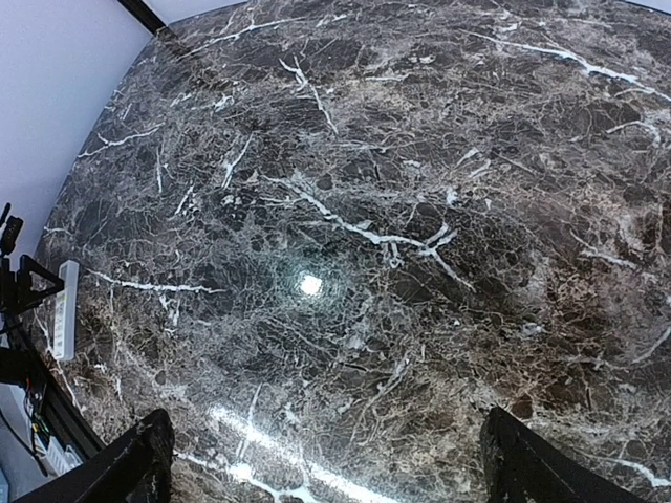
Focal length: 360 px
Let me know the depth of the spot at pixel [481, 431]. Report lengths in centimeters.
roughly 20.9 cm
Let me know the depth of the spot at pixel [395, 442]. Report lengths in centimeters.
roughly 23.1 cm
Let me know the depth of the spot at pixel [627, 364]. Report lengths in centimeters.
roughly 18.1 cm
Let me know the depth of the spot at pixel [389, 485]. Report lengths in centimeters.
roughly 22.1 cm
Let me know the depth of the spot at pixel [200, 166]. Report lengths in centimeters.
roughly 40.6 cm
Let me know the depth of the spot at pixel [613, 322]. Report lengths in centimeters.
roughly 19.5 cm
